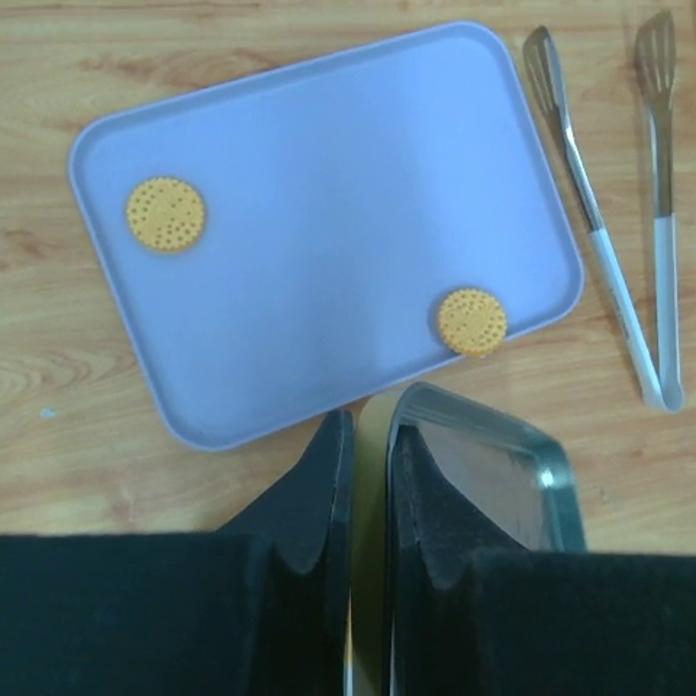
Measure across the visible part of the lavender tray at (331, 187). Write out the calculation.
True size: about 31.3 cm
Edge pixels: (115, 301), (543, 151)
Size in the image = sqrt((543 - 115)^2 + (301 - 151)^2) = 454 px
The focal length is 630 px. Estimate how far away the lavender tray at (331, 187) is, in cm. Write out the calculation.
Distance from the camera = focal length * true size / size in the image = 630 * 31.3 / 454 = 43.4 cm
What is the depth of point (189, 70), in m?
0.409
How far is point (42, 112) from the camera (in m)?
0.390
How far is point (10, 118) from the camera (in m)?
0.386
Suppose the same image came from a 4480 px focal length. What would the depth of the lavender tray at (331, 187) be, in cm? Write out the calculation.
Distance from the camera = focal length * true size / size in the image = 4480 * 31.3 / 454 = 308.9 cm
